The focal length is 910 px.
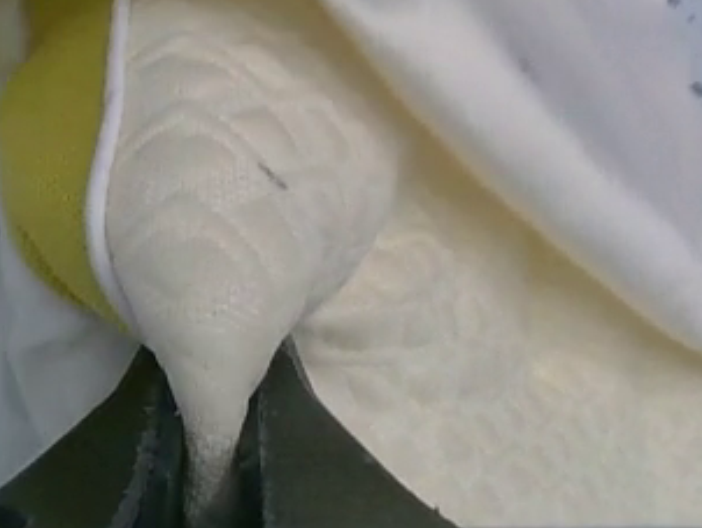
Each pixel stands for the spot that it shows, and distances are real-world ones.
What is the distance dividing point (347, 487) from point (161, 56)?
7.1cm

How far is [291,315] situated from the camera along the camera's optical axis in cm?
12.3

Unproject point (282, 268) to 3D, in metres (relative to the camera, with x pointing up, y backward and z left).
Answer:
(0.000, -0.122, 0.009)

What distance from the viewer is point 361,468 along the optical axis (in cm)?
8.8

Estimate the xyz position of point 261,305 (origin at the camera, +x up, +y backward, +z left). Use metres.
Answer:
(-0.005, -0.117, 0.012)

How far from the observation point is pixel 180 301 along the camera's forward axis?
4.39 inches

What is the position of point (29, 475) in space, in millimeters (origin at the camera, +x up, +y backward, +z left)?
(-20, -85, 30)

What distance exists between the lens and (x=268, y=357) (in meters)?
0.118

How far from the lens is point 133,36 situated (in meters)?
0.127

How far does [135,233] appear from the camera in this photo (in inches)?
4.54

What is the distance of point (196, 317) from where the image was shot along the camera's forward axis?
11.1 centimetres

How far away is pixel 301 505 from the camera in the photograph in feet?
0.255

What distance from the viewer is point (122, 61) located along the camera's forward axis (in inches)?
4.95

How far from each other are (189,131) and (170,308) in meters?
0.026
